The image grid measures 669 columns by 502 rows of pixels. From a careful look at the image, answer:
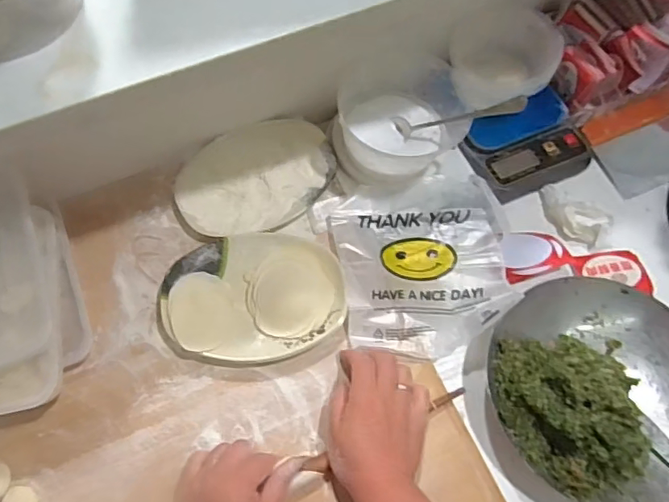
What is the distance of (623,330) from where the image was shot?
0.600m

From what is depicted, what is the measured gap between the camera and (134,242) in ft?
1.897

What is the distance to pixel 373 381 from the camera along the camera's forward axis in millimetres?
502

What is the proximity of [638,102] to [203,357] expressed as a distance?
637mm

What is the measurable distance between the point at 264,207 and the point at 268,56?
0.627 feet

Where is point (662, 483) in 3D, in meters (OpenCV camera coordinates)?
(0.297, 0.215, 0.535)

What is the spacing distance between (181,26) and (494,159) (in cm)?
42.3

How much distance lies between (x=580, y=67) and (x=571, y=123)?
2.67 inches

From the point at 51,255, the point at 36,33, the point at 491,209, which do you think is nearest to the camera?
the point at 36,33

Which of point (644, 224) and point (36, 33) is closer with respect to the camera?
point (36, 33)

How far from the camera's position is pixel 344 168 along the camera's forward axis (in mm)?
636

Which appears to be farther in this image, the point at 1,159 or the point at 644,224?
the point at 644,224

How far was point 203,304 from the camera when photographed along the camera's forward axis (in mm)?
541

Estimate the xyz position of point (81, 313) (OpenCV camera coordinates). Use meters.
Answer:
(-0.274, 0.068, 0.512)

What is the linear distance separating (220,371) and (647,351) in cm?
44.9

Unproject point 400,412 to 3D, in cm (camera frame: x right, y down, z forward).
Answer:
(5.7, 15.0, 49.7)

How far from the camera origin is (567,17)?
0.686 metres

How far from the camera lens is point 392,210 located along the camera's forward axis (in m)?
0.619

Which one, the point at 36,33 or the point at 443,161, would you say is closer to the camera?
the point at 36,33

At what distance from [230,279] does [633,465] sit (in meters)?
0.417

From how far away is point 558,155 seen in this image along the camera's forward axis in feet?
2.202

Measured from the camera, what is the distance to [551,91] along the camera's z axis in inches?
27.09

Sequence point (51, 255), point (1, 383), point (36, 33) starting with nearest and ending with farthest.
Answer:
1. point (36, 33)
2. point (1, 383)
3. point (51, 255)
